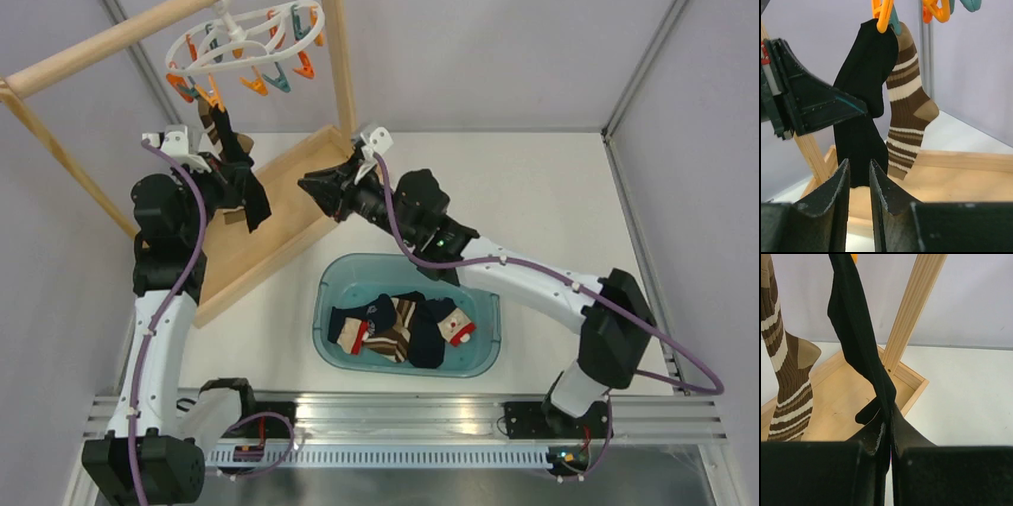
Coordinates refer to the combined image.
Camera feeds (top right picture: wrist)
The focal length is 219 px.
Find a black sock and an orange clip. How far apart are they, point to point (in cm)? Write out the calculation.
Black sock: at (863, 83), depth ~ 26.4 cm
Orange clip: at (881, 11), depth ~ 25.4 cm
Gap in the image plane ~ 8.6 cm
Depth gap = 26.4 - 25.4 = 1.0 cm
Straight-line distance = sqrt(gap in the image plane**2 + depth gap**2) = sqrt(8.6**2 + 1.0**2) = 8.7 cm
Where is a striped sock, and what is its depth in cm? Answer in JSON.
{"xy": [907, 111], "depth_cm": 41.5}
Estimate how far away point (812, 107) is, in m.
0.237
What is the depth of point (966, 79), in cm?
64.8
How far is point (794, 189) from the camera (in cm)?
64.6
